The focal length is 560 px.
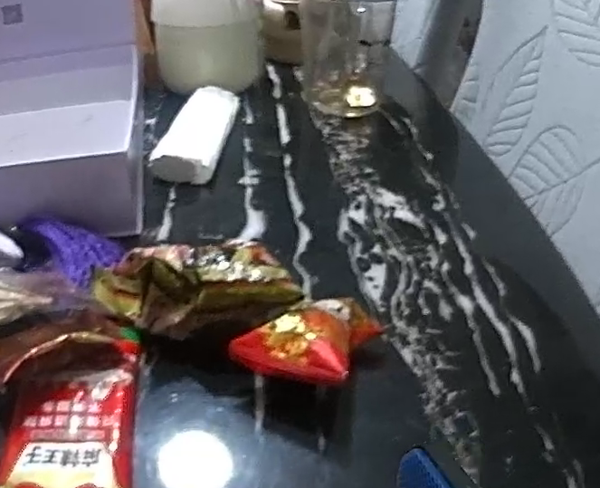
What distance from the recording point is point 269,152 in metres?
0.427

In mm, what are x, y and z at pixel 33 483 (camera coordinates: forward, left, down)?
(183, 100, 93)

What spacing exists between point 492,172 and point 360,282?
0.625 feet

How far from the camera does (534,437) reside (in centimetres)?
23.4

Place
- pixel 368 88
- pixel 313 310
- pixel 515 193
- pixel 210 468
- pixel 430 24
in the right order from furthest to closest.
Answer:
pixel 430 24 > pixel 368 88 > pixel 515 193 > pixel 313 310 > pixel 210 468

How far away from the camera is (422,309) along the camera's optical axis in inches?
11.68

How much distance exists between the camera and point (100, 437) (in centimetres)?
20.4

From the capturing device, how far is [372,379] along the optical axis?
256mm

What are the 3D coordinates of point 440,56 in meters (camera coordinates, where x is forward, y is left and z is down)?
(0.655, -0.182, -0.230)

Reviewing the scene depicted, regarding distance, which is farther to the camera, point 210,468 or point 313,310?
point 313,310

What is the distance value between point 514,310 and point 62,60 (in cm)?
42.0

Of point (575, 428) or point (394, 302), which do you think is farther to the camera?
point (394, 302)

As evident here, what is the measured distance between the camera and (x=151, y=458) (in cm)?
21.1

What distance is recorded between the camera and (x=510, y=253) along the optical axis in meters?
0.345

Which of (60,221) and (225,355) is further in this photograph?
(60,221)

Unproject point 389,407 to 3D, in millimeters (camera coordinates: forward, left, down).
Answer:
(243, -42, 72)

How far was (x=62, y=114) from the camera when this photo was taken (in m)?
0.463

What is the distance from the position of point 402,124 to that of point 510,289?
0.215 metres

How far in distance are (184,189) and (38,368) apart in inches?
7.24

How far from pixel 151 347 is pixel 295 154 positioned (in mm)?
215

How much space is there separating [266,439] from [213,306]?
2.43 inches

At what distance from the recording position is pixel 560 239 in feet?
1.356

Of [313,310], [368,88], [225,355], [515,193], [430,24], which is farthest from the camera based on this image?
[430,24]
